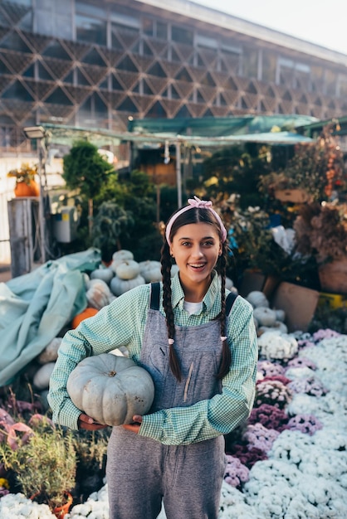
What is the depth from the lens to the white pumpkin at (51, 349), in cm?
484.4
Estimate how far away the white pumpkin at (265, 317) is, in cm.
627.3
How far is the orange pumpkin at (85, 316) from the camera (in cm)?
539.5
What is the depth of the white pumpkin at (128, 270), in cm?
635.9
